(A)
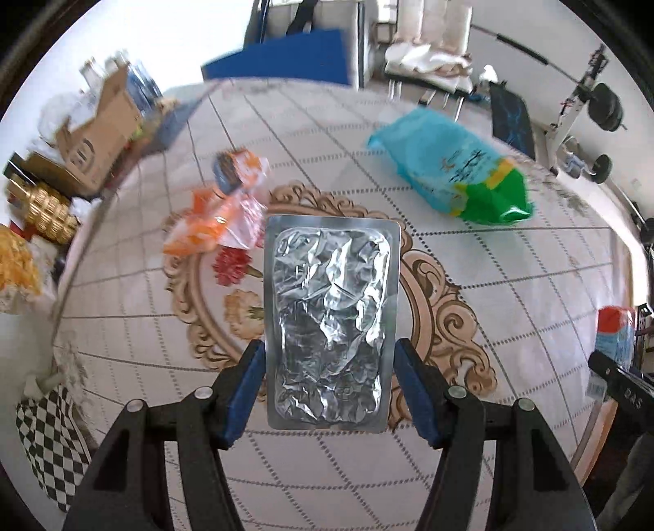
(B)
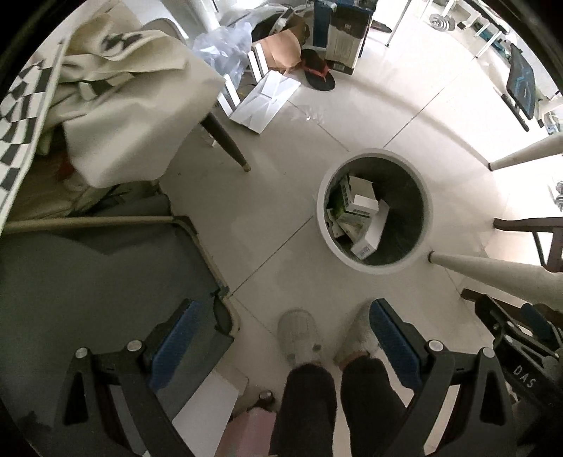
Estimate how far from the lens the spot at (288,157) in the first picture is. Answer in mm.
319

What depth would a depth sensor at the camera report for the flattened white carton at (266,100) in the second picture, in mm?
569

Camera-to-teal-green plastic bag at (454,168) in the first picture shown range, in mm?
248

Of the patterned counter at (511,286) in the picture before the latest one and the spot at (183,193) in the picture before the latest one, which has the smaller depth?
patterned counter at (511,286) in the picture before the latest one

